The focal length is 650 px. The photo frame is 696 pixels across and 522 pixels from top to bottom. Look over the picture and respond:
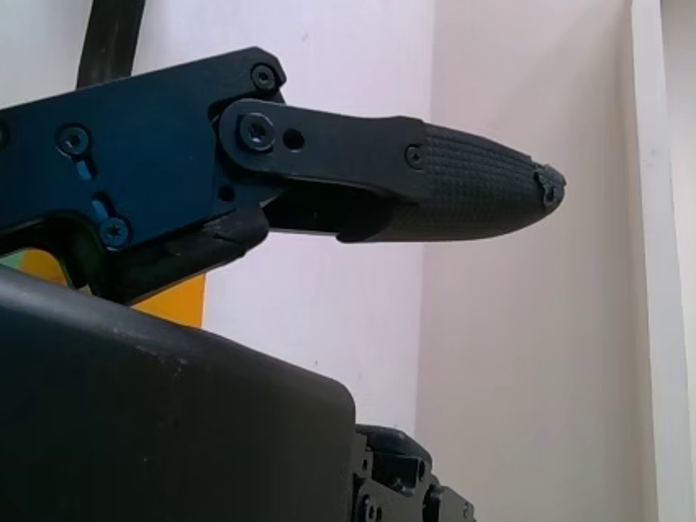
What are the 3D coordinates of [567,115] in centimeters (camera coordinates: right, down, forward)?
(27.8, -18.6, 83.1)

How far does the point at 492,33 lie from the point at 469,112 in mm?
117

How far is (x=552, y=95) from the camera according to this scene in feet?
2.75

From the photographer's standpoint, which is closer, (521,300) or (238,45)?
(238,45)

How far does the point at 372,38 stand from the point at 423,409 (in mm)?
426

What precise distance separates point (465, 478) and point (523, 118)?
0.45 meters

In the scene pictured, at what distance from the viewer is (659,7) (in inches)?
30.53

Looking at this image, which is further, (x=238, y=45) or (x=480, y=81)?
(x=480, y=81)

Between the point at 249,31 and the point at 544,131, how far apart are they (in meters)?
0.56

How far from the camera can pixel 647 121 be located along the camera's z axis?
0.74 metres

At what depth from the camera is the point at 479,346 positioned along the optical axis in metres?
0.78

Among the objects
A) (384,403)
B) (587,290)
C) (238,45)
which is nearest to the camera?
(238,45)

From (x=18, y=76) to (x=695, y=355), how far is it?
2.618 ft

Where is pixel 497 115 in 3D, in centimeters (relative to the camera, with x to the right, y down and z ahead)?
(19.1, -18.8, 83.6)

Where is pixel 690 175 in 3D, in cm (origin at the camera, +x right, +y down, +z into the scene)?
(43.5, -10.9, 84.3)

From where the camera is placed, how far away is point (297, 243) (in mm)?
439

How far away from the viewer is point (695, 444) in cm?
76.5

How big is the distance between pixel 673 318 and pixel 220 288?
0.53m

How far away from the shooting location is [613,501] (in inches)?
28.71

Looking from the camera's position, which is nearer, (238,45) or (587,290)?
(238,45)

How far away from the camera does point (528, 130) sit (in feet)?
2.73

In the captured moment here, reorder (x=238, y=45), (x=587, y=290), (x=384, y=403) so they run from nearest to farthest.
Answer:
(x=238, y=45) → (x=384, y=403) → (x=587, y=290)

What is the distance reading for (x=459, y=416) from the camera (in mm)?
765
